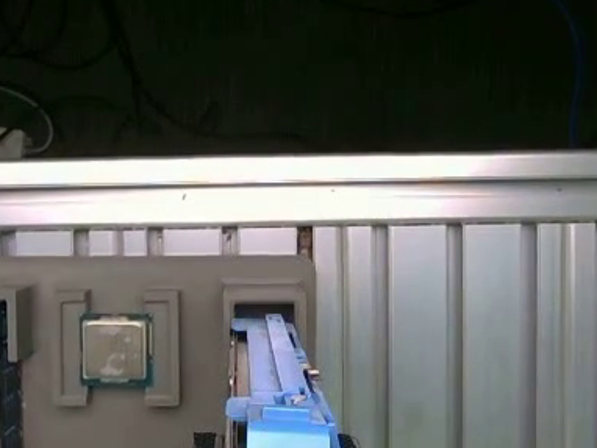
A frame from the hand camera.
Prompt: Quick one: depth of the processor chip located at (113, 339)?
Response: approx. 31.2 cm

Prompt: open gripper how much for the processor chip located at (113, 339)?
Response: approx. 3.4 cm

